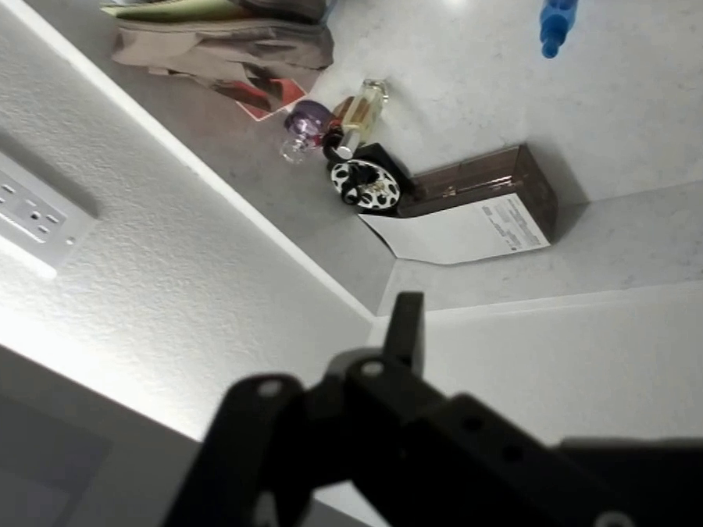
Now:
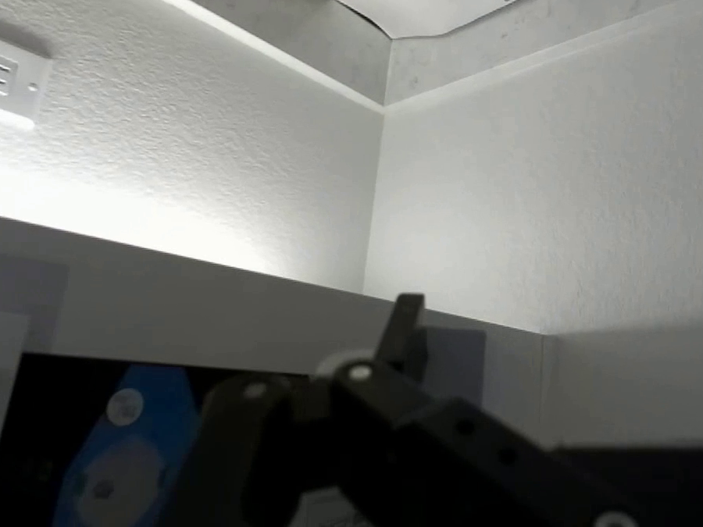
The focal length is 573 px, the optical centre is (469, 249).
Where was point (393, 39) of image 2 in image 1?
[398, 258]
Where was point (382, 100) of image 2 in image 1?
[375, 310]
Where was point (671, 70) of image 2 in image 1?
[657, 341]
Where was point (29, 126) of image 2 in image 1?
[50, 276]
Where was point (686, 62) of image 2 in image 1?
[672, 337]
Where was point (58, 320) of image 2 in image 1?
[84, 503]
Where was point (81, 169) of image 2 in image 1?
[80, 326]
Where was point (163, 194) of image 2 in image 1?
[148, 365]
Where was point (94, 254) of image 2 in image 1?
[141, 435]
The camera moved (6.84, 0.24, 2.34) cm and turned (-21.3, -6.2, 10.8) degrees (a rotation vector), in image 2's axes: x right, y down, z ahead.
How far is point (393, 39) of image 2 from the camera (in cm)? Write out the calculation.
Match in image 1: (398, 258)
Lens distortion: small
With the camera's turn undone = (398, 258) rotated by (21.3, 6.2, -10.8) degrees = (440, 46)
Parallax in x = 440 - 393 = 47 px
Pixels from centre = 440 - 469 = -29 px
Depth = (focal length * move right - pixels from centre * move ahead) / parallax = (573 * 6.84 - (-29) * 2.34) / 47 = (3919.32 - (-67.86)) / 47 = 3987.18 / 47 = 84.8 cm
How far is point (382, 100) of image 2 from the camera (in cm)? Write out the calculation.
Match in image 1: (375, 310)
Lens distortion: small
With the camera's turn undone = (375, 310) rotated by (21.3, 6.2, -10.8) degrees = (429, 106)
Parallax in x = 429 - 382 = 47 px
Pixels from centre = 429 - 469 = -40 px
Depth = (focal length * move right - pixels from centre * move ahead) / parallax = (573 * 6.84 - (-40) * 2.34) / 47 = (3919.32 - (-93.6)) / 47 = 4012.92 / 47 = 85.4 cm
